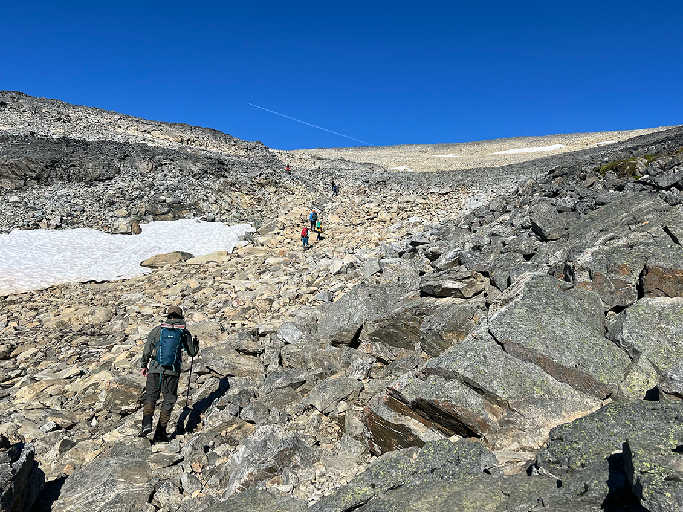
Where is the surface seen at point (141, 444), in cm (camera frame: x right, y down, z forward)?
(-331, 312, 680)

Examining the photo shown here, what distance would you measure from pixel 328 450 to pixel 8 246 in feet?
68.2

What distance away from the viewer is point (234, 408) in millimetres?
7298

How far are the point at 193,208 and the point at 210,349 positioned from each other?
1790cm

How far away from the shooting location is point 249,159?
3920cm

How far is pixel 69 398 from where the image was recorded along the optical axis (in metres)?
8.76

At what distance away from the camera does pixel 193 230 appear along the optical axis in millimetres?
22769

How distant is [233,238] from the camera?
2183 centimetres

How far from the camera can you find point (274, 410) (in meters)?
7.18

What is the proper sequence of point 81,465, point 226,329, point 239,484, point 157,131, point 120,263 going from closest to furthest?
point 239,484 → point 81,465 → point 226,329 → point 120,263 → point 157,131

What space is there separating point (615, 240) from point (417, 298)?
12.7 feet

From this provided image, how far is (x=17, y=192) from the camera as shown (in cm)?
2472

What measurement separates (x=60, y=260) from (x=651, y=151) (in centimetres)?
2424

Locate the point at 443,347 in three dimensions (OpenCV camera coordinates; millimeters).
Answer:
(1819, 1621, 7245)

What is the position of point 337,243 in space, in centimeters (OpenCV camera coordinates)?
(-17, -55, 1781)

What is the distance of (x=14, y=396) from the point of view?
9.15m

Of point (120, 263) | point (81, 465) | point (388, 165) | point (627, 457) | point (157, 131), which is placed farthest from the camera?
point (388, 165)

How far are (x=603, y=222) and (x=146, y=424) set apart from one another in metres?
9.75

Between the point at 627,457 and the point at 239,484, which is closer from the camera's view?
the point at 627,457

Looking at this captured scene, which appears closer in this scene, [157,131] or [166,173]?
[166,173]

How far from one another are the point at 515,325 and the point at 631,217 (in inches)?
171

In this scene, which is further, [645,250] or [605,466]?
[645,250]

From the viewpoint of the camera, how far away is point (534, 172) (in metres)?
26.1
